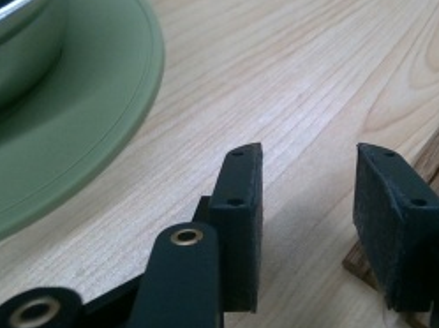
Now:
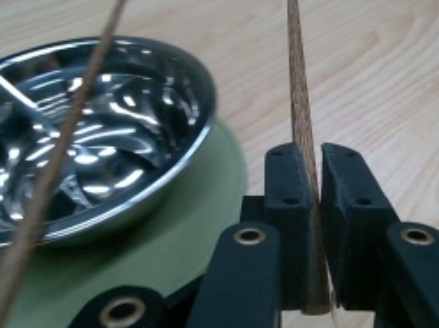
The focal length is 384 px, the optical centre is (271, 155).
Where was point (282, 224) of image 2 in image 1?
on the gripper
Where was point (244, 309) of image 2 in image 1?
on the gripper
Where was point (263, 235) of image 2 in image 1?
on the gripper
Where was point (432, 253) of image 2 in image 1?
on the gripper
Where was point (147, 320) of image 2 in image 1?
on the gripper
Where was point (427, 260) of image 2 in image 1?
on the gripper
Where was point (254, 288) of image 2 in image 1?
on the gripper
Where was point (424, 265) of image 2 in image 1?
on the gripper
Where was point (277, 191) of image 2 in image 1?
on the gripper
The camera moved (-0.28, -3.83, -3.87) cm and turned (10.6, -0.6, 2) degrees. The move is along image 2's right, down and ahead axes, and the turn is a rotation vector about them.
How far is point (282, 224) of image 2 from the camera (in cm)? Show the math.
In image 1: it moves with the camera, so can't triangulate
Estimated depth: about 7.8 cm
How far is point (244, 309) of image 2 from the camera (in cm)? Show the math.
In image 1: it moves with the camera, so can't triangulate
Estimated depth: about 5.3 cm
